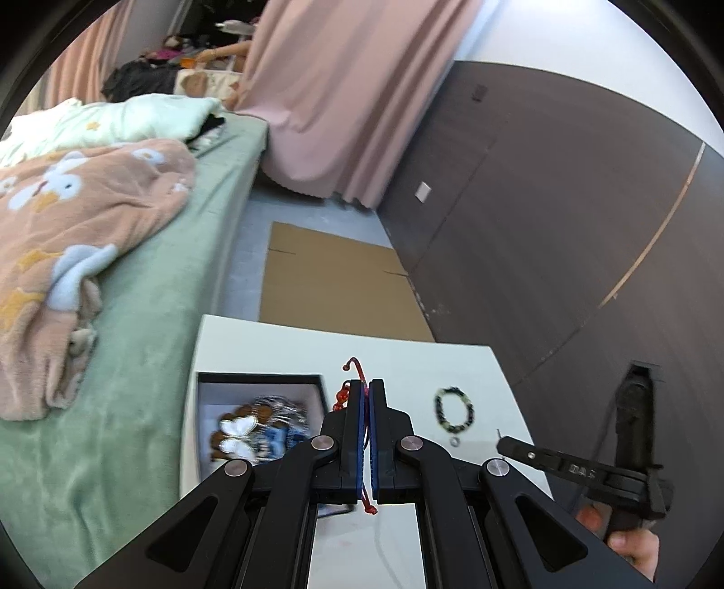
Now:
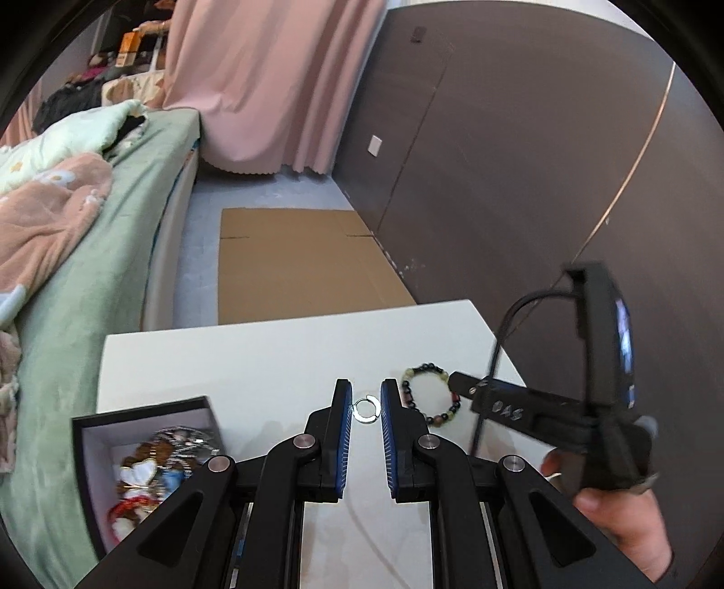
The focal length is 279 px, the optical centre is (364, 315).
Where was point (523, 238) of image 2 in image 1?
[541, 302]
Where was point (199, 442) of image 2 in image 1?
[294, 410]
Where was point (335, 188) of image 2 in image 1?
[379, 224]
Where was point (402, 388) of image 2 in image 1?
[434, 401]
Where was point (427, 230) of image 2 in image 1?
[458, 281]
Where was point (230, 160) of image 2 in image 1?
[287, 177]
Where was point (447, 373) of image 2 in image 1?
[466, 397]
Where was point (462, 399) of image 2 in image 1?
[474, 418]
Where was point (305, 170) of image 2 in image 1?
[353, 201]
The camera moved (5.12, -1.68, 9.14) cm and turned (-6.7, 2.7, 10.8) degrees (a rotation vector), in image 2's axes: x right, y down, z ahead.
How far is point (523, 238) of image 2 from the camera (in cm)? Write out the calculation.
Same point in image 1: (541, 302)
Lens distortion: too large to triangulate
Depth ≈ 60.6 cm
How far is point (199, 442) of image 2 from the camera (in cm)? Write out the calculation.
Same point in image 1: (294, 410)
Lens distortion: too large to triangulate
Depth ≈ 15.1 cm
